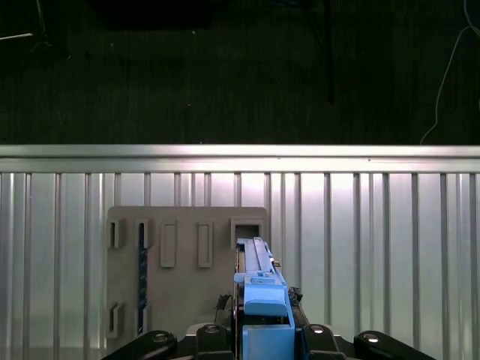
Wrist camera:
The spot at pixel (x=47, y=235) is 0 millimetres above the work surface.
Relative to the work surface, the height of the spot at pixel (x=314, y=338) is 288 millimetres.
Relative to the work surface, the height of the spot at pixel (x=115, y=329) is 29 millimetres.
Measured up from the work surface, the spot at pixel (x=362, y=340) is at 288 millimetres.
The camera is 392 millimetres above the work surface.
